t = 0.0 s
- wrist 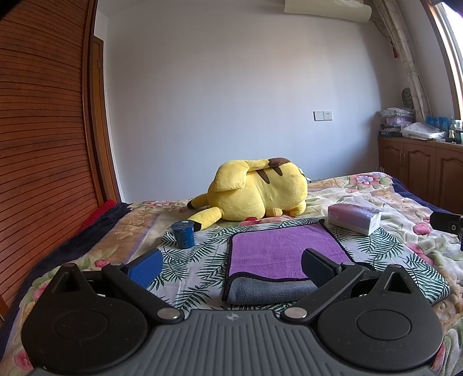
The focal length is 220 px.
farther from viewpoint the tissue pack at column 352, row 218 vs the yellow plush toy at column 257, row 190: the yellow plush toy
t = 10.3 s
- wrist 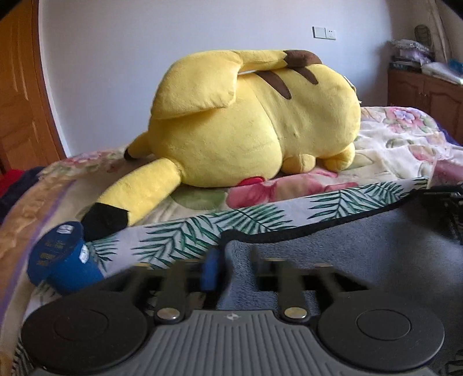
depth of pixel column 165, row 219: 27.0 cm
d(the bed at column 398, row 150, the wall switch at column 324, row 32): 115.3 cm
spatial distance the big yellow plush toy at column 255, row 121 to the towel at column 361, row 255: 22.4 cm
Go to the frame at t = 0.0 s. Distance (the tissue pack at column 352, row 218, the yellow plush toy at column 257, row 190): 35.4 cm
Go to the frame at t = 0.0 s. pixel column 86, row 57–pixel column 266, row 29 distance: 148.5 cm
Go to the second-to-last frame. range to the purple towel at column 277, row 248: 52.3 cm
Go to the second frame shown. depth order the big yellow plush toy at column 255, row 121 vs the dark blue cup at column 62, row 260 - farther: the big yellow plush toy
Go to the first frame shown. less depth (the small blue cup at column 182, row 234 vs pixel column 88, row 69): the small blue cup at column 182, row 234
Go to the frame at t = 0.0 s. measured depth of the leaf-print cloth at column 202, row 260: 52.1 cm
